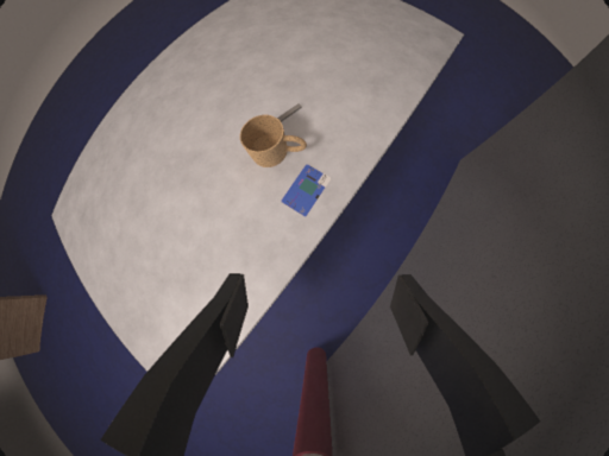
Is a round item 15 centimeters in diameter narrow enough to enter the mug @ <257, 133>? no
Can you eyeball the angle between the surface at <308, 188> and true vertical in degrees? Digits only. 90
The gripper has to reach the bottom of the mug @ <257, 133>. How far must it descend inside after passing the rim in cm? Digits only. 6
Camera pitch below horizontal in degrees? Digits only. 82
